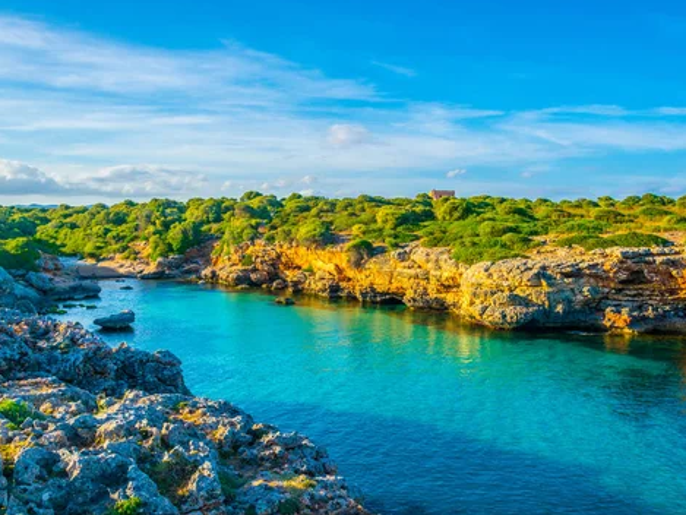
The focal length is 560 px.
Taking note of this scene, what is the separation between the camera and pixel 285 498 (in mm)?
12124

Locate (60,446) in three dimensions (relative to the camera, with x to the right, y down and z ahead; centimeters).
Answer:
(-622, 418, 1269)

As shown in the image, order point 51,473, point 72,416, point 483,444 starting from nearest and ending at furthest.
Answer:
point 51,473
point 72,416
point 483,444

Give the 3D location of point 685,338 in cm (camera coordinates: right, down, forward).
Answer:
(2534, 602, 4037)

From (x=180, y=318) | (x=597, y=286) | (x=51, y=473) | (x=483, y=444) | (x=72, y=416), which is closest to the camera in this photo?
(x=51, y=473)

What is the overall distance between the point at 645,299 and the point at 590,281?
4.45 meters

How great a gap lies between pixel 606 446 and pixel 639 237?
2831cm

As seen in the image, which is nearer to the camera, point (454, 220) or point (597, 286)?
point (597, 286)

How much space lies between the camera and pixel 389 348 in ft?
131

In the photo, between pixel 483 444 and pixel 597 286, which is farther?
pixel 597 286

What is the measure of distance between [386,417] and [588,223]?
1499 inches

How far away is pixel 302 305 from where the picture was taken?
195ft

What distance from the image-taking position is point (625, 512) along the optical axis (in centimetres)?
1747

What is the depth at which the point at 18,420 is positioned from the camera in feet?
46.1

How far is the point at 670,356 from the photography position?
35854mm

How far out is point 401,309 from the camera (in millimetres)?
56320

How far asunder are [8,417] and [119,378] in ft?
25.0

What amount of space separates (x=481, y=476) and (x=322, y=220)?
5932 cm

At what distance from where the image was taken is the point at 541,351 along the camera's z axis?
1494 inches

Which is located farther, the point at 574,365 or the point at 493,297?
the point at 493,297

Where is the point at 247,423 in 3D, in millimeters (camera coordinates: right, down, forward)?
(-2676, 4698, 16021)

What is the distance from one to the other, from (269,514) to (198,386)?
2101 cm

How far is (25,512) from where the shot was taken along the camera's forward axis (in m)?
10.5
